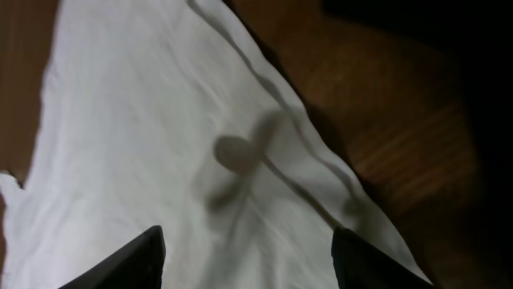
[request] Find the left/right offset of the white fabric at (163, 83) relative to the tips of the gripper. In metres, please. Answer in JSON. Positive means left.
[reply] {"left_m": 0.055}
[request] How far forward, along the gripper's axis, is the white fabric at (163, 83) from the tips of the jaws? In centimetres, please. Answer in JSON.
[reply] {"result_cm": 8.3}
